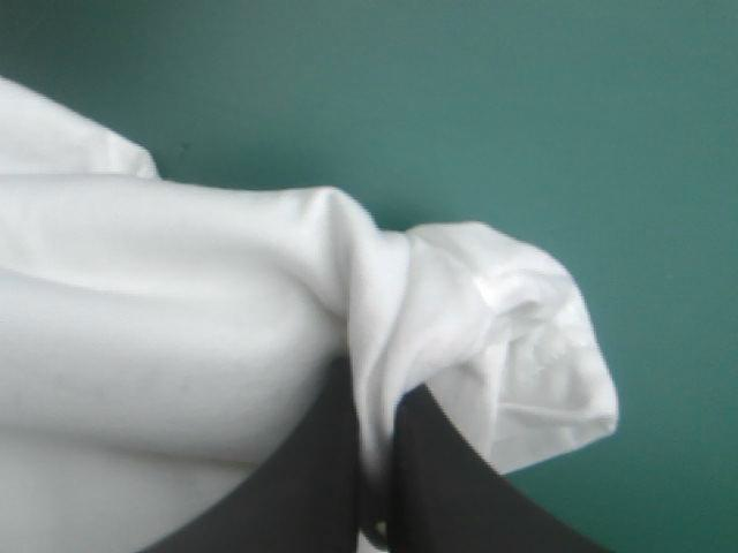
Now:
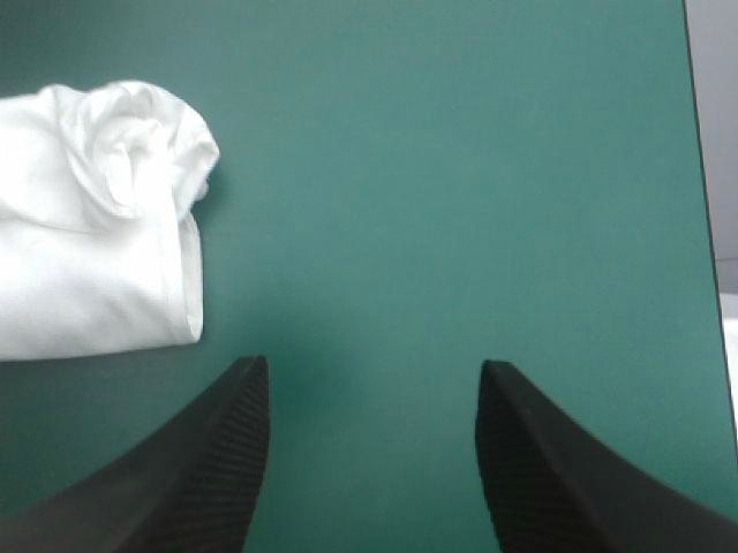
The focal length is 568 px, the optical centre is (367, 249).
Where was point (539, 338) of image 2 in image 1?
out of view
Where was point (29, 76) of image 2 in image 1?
[232, 61]
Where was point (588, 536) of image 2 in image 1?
on the gripper
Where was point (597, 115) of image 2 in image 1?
out of view
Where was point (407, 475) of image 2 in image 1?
out of view
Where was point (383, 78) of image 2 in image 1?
out of view
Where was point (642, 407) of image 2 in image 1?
out of view
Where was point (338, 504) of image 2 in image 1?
out of view
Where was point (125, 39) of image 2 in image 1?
[418, 27]
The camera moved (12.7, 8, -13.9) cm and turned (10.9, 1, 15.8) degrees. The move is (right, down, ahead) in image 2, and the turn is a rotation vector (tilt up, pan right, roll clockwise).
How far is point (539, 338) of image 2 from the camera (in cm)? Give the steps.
Match in image 1: out of view, so can't triangulate
Depth by eye ≈ 31.5 cm
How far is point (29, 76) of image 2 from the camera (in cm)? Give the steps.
Match in image 1: (232, 61)
Lens distortion: small
With the camera's turn undone = (232, 61) rotated by (-10.9, -1, -15.8) degrees = (197, 216)
Disparity in x = 197 - 29 = 168 px
Pixels from centre = 197 - 367 = -170 px
Depth = (focal length · move right - pixels from centre · move ahead) / disparity = (568 · 12.7 - (-170) · (-13.9)) / 168 = (7213.6 - 2363) / 168 = 4850.6 / 168 = 28.9 cm
